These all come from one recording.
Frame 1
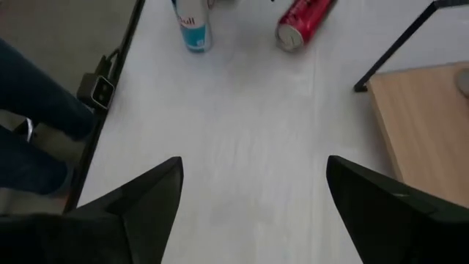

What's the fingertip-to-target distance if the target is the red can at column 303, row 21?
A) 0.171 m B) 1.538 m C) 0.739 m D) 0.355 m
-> D
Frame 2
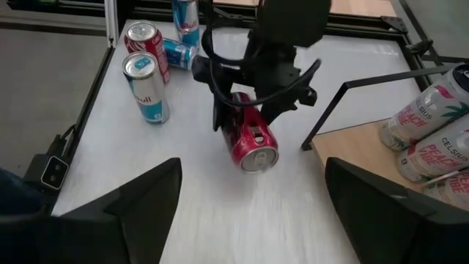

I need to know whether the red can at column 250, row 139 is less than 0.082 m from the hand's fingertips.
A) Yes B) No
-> B
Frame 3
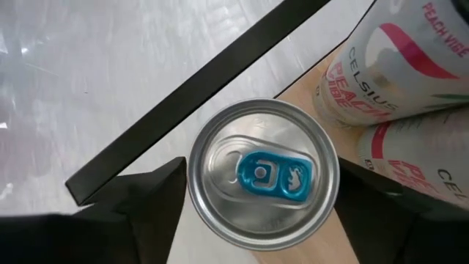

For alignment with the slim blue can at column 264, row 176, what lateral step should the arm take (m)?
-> 0.001 m right
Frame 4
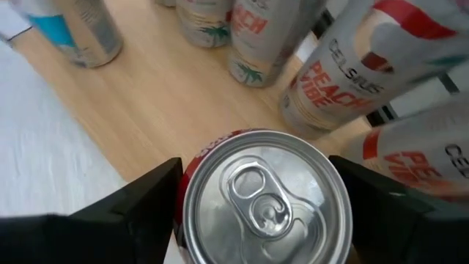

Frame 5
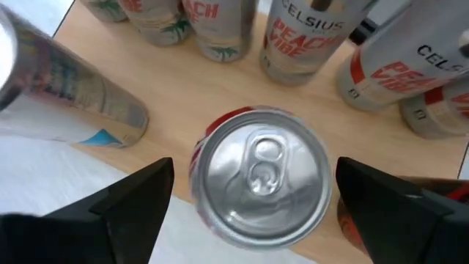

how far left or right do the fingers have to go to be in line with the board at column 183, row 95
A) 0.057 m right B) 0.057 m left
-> B
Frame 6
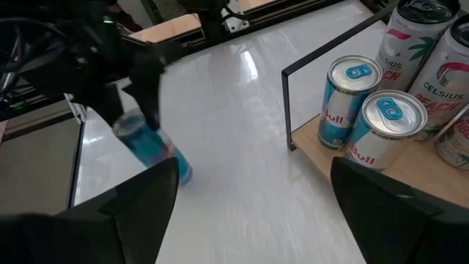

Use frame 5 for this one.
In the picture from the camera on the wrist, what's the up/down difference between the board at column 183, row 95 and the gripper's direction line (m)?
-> 0.009 m up
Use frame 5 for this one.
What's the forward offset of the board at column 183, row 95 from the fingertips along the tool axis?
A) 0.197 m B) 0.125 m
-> B
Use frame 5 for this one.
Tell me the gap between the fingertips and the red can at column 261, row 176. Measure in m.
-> 0.016 m
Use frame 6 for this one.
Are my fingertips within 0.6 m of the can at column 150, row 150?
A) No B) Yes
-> B
